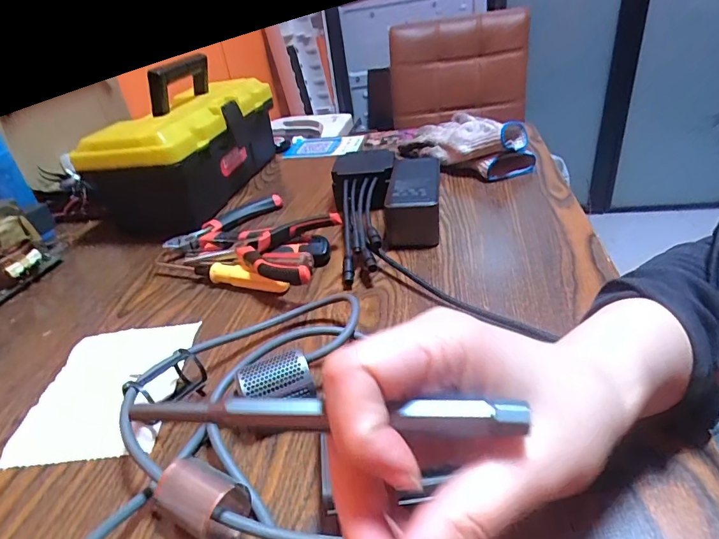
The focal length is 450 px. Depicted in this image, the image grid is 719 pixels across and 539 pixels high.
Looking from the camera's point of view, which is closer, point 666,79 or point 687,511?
point 687,511

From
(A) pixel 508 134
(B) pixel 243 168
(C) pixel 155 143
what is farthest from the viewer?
(B) pixel 243 168

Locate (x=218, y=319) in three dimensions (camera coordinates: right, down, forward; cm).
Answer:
(-12.4, 4.4, 39.7)

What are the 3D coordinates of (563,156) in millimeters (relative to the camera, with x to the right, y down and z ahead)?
(672, -374, 1480)

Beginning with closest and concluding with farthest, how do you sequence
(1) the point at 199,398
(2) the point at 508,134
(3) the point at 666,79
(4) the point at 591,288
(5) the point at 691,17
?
(1) the point at 199,398
(4) the point at 591,288
(2) the point at 508,134
(5) the point at 691,17
(3) the point at 666,79

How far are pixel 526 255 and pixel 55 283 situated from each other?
0.494 meters

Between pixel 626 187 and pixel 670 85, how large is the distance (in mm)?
359

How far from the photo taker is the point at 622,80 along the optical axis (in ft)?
4.661

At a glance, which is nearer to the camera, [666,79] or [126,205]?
[126,205]

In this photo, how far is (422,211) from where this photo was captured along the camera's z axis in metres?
0.436

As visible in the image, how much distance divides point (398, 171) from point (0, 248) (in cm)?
41.8

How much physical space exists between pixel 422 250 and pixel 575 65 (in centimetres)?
117.3

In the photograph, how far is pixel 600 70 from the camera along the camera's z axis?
137.5cm

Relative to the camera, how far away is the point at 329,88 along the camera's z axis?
4.951 feet

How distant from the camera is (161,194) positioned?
0.558 metres

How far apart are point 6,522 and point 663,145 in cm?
193.8

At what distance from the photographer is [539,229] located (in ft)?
1.482

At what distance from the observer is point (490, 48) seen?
98.7 centimetres

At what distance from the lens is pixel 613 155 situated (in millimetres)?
1600

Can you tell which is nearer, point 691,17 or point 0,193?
point 0,193

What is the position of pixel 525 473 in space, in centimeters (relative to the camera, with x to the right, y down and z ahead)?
(4.7, 5.8, 12.8)

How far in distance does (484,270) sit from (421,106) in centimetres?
82.0

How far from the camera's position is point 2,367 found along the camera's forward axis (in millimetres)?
376
